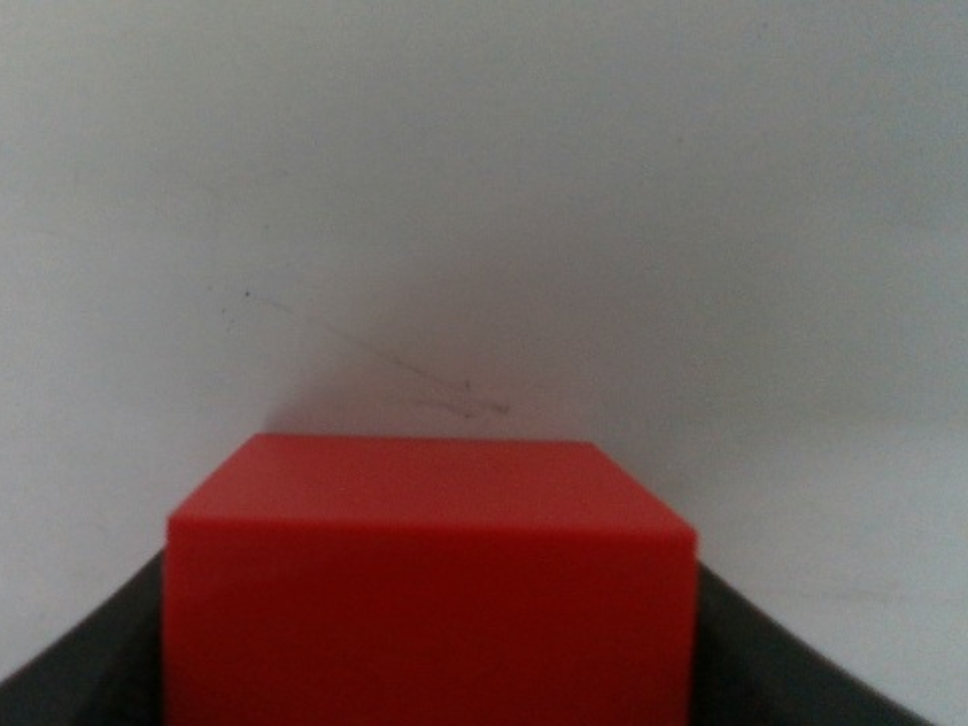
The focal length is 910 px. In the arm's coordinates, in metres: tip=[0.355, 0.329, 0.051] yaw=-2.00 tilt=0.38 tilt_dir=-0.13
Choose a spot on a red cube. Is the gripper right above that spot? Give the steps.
Red cube: at (430, 585)
Where the gripper would land: (418, 605)
Error right in the picture ~ 0.003 m
Error up in the picture ~ 0.009 m
Picture right, in the arm's axes = (cos(yaw), sin(yaw)) = (cos(-2.00), sin(-2.00)) = (-0.416, -0.909)
Picture up, in the arm's axes = (-sin(yaw), cos(yaw)) = (0.909, -0.416)
Move = error right * picture right + error up * picture up = 0.003 * (-0.416, -0.909) + 0.009 * (0.909, -0.416) = (0.007, -0.006) m
Target = tip + move = (0.355, 0.329) + (0.007, -0.006) = (0.362, 0.323) m
Length of the move = sqrt(0.007**2 + (-0.006)**2) = 0.009 m
Lined up (within 0.02 m)? 0.009 < 0.02, so yes
